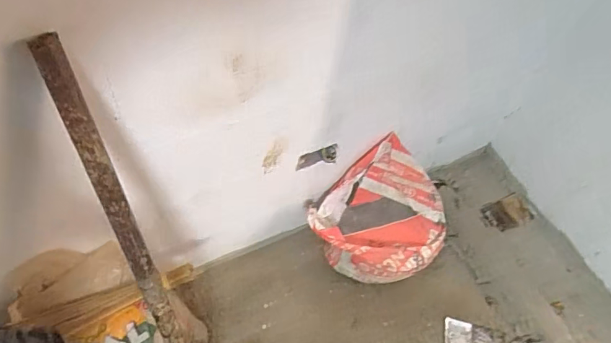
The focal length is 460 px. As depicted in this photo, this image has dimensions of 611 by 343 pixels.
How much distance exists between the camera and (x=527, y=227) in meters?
1.443

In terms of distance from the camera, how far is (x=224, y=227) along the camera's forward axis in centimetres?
110.4

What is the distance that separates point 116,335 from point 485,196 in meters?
1.161

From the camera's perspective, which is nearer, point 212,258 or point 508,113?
point 212,258

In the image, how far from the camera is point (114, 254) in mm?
939

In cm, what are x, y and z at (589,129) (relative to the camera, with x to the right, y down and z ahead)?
(77.5, -11.6, 126.3)

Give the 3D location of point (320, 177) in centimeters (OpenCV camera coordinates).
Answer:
(3.6, 1.5, 115.8)

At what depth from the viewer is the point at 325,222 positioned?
3.904ft

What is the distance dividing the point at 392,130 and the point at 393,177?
14.4cm

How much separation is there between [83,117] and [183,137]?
0.254 meters

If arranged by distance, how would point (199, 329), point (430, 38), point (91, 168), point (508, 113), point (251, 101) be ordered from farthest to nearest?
1. point (508, 113)
2. point (199, 329)
3. point (430, 38)
4. point (251, 101)
5. point (91, 168)

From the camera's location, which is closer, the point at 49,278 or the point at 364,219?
the point at 49,278

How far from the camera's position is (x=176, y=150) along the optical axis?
2.748 feet

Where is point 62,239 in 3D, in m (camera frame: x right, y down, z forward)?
(-0.457, 0.128, 0.872)

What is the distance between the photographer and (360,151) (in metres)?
1.151

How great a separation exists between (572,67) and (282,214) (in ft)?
2.746

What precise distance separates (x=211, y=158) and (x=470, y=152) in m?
0.942

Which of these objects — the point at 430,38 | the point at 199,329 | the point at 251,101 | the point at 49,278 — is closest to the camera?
the point at 251,101

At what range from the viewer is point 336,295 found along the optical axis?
1.286m

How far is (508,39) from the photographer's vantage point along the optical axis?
1.106 m

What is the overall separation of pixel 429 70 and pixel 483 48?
0.474 ft

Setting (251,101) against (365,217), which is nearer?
(251,101)

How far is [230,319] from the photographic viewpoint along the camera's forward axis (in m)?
1.219
